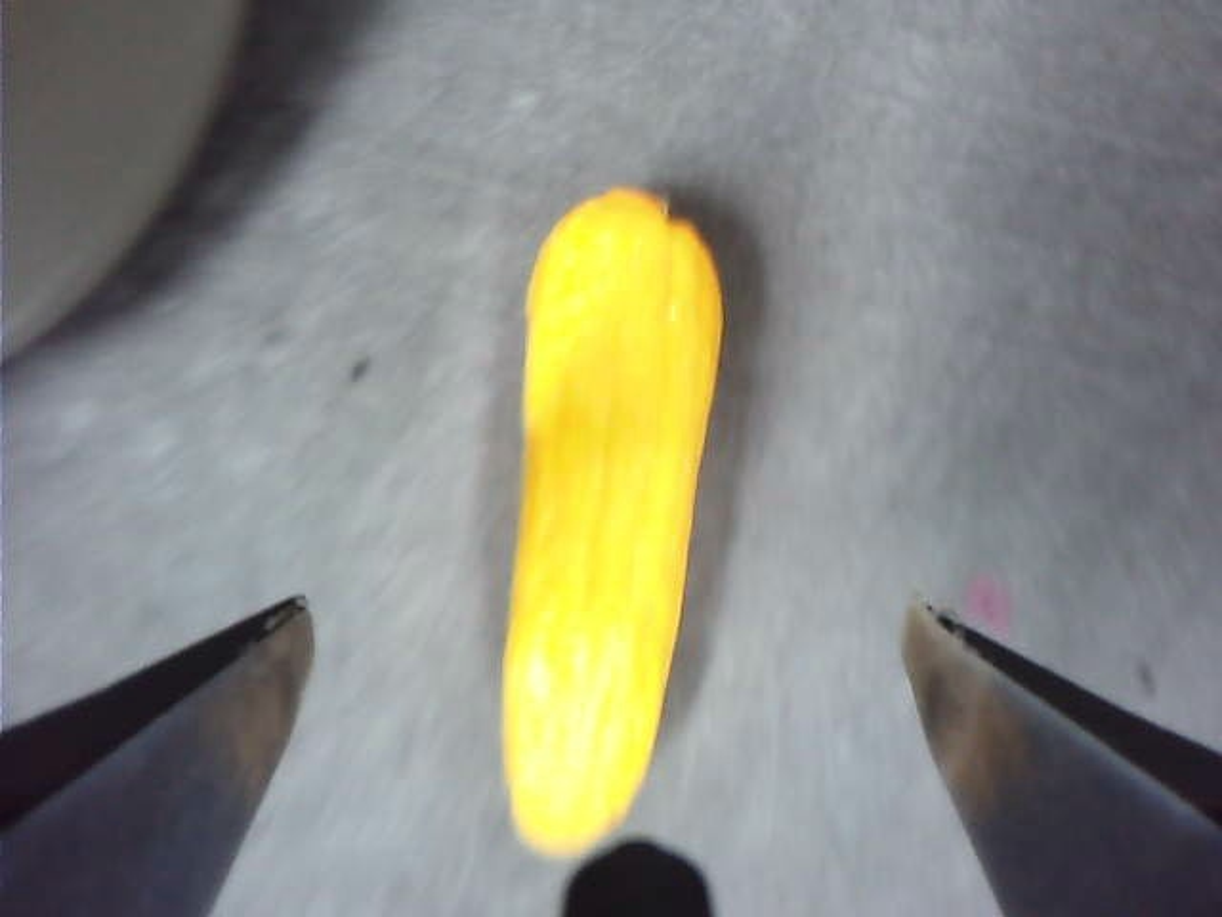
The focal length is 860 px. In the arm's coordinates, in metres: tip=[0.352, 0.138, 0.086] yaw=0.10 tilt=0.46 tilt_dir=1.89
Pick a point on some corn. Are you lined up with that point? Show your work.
Corn: pixel (604, 507)
Where the gripper would land: (645, 598)
Error right in the image ~ -0.008 m
Error up in the image ~ 0.019 m
Image right, in the arm's axes = (cos(yaw), sin(yaw)) = (cos(0.10), sin(0.10)) = (0.995, 0.100)
Image up, in the arm's axes = (-sin(yaw), cos(yaw)) = (-0.100, 0.995)
Move = error right * image right + error up * image up = -0.008 * (0.995, 0.100) + 0.019 * (-0.100, 0.995) = (-0.010, 0.018) m
Goal = tip + move = (0.352, 0.138) + (-0.010, 0.018) = (0.342, 0.156) m
Distance to move = sqrt((-0.010)**2 + 0.018**2) = 0.021 m
Lined up (within 0.02 m)? 0.021 >= 0.02, so no
